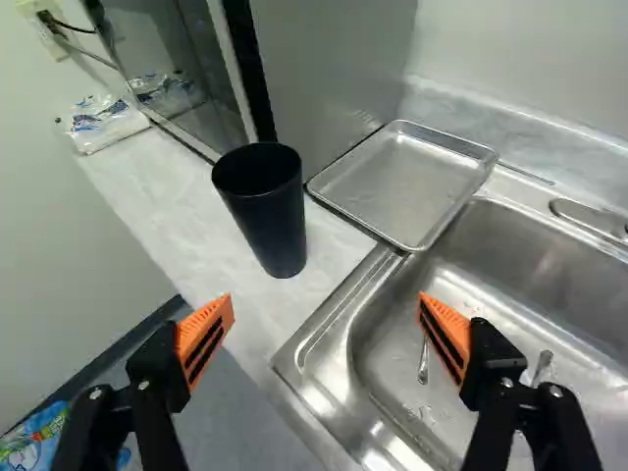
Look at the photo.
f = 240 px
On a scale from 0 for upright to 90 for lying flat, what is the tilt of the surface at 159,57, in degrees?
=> Approximately 1 deg
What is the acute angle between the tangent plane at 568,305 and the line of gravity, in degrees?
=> Approximately 11 deg
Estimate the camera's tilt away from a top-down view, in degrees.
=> Approximately 37 deg
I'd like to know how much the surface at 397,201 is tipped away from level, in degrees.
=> Approximately 4 deg
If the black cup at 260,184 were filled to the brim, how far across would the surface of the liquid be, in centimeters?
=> Approximately 8.4 cm
